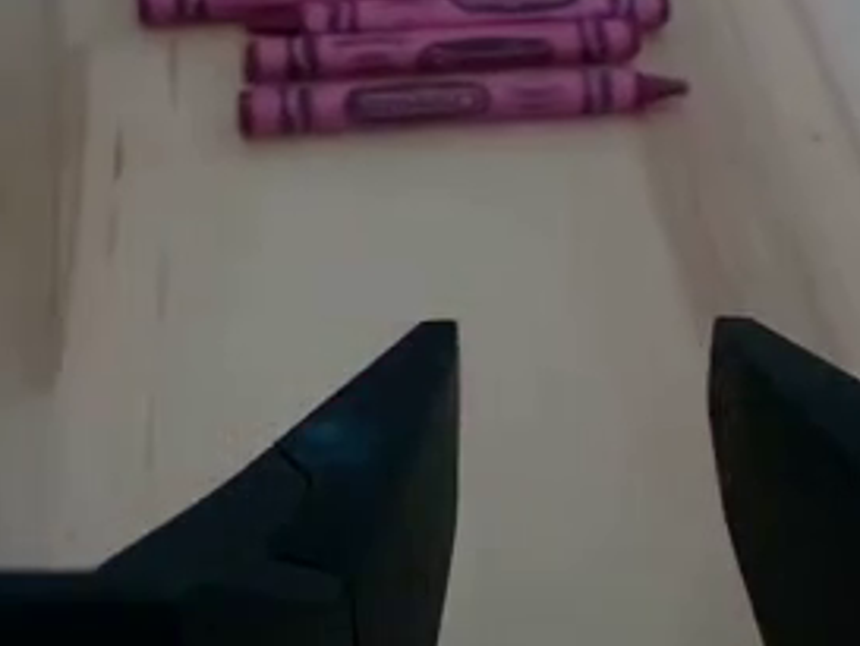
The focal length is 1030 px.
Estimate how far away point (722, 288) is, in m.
0.193
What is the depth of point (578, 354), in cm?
18.1
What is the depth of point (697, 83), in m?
0.221
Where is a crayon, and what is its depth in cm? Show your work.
Location: (562, 92)
Endpoints: (239, 113), (686, 87)
Apparent size = √((686 - 239)² + (113 - 87)²) = 448 px
True size ≈ 9.1 cm
Depth = focal length × true size / apparent size = 1030 × 9.1 / 448 = 20.9 cm
